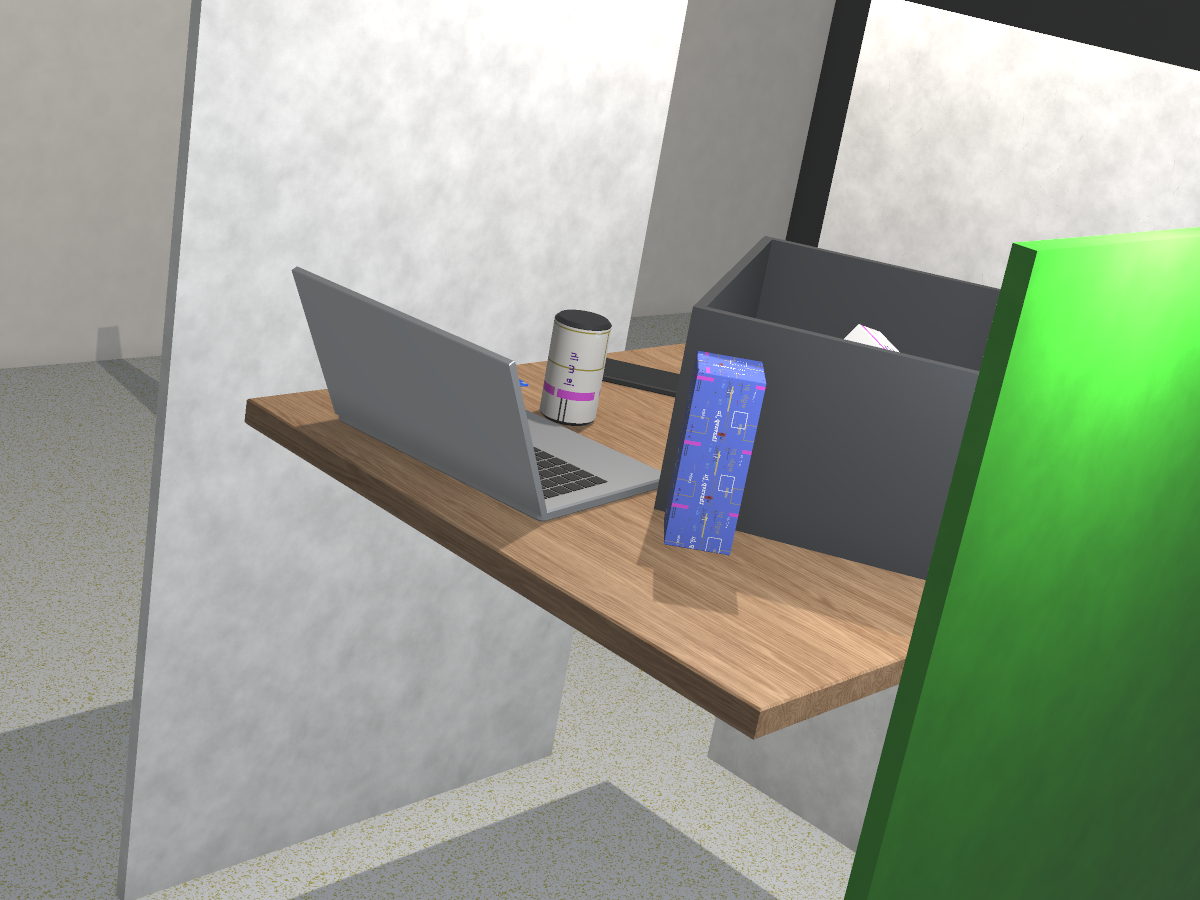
- Tell me the distance from the viewpoint to the box at (714, 452). Give it in feet.
- 5 feet.
- whether the can at (575, 367) is farther from the viewer than the laptop at (456, 407)
- Yes.
- What is the depth value of the spot at pixel (482, 805)? Give it in feet.
- 8 feet.
- The spot at pixel (759, 589) and the spot at pixel (652, 369): which is further from the camera?
- The spot at pixel (652, 369).
- Which is closer to the camera if you compare the spot at pixel (407, 394) and the spot at pixel (679, 725)?
- The spot at pixel (407, 394).
